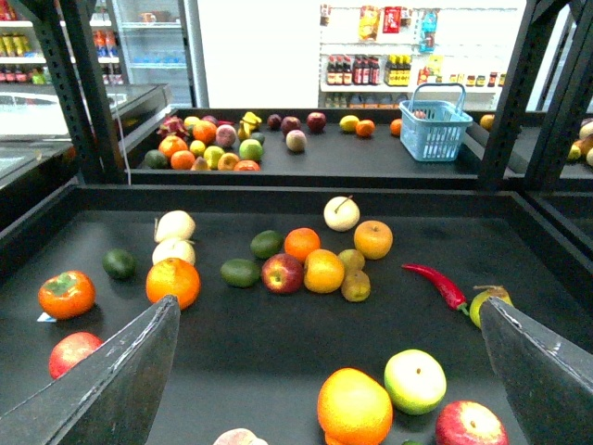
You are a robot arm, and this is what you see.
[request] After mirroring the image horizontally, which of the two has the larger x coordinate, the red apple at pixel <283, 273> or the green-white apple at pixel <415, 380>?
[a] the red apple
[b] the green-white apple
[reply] a
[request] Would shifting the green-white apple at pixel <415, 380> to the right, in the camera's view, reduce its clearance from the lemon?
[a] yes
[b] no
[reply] b
